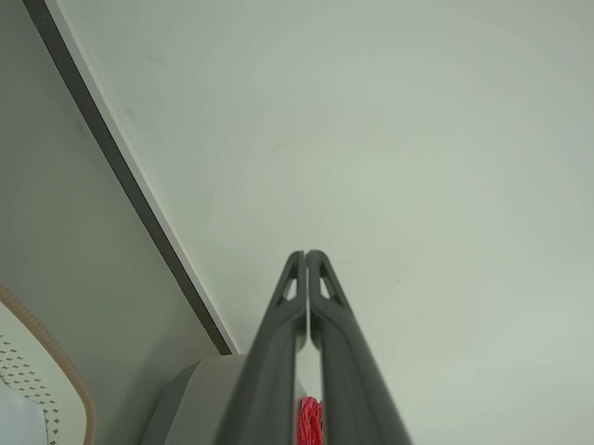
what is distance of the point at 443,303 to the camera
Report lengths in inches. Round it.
32
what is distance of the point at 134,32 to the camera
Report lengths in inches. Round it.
21
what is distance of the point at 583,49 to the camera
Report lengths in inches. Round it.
19
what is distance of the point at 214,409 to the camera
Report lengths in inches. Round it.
23
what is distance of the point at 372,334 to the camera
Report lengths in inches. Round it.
35
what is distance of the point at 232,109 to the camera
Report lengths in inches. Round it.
23
